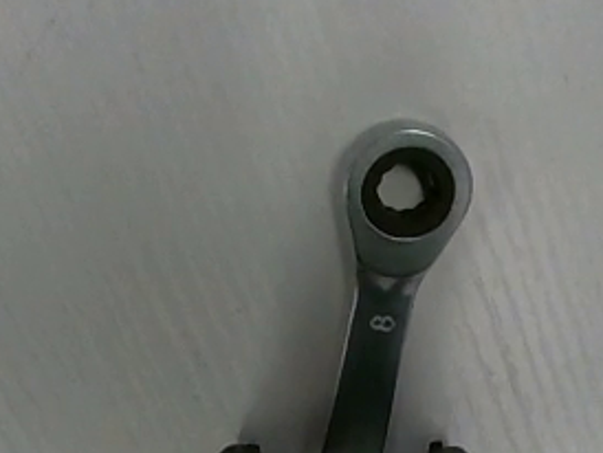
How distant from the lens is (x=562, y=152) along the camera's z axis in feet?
0.426

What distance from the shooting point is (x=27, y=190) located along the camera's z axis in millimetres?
131

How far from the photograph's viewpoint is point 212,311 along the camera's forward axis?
0.451 ft

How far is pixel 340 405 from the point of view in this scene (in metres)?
0.141

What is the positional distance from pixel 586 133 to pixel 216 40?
5.5 centimetres

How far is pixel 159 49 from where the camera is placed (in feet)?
0.408

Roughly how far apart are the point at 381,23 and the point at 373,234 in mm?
29

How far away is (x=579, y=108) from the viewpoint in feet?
0.419

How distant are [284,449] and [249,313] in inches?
1.04

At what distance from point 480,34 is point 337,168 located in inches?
1.08

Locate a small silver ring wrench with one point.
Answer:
(366, 440)

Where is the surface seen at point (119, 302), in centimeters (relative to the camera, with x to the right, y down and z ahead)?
(-2.8, 1.2, 13.7)

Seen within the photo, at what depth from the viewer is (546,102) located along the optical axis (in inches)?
5.01

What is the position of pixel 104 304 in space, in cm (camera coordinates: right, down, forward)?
(-3.1, 1.2, 13.7)

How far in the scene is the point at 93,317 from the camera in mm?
138
